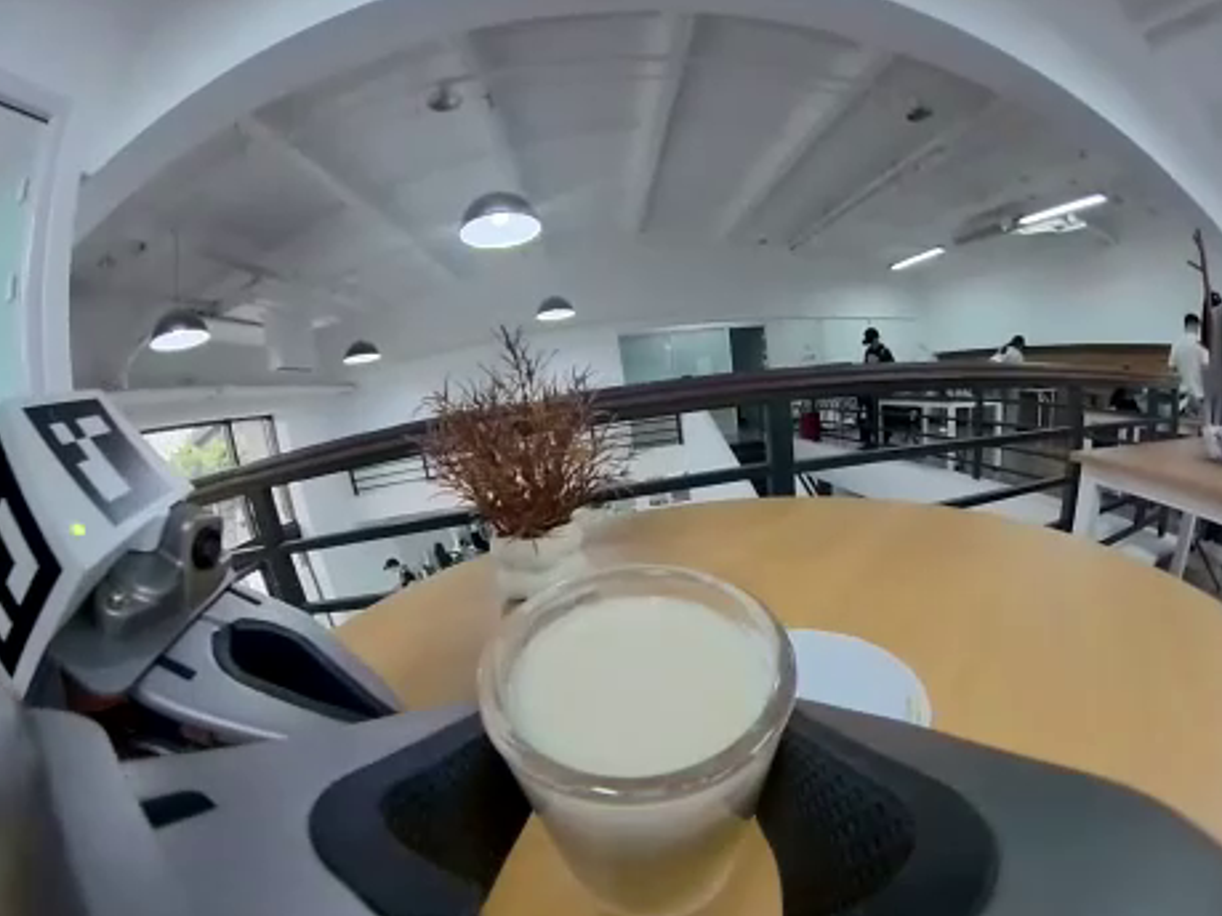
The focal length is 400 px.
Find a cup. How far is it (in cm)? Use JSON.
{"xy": [640, 720], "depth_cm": 6.3}
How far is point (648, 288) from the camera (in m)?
5.231
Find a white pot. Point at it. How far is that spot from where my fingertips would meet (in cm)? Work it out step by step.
Where the fingertips would meet: pixel (628, 697), depth ≈ 10.7 cm
White pot: pixel (528, 563), depth ≈ 40.8 cm
Forward = object depth - fingertip depth = 40.8 - 10.7 = 30.1 cm
Right of the fingertips ≈ -12.4 cm
Down from the fingertips ≈ 0.5 cm
Straight-line distance = √(forward² + right² + down²) = √(30.1² + (-12.4)² + 0.5²) = 32.6 cm
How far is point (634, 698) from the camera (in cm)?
6.6
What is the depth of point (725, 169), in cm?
369.8
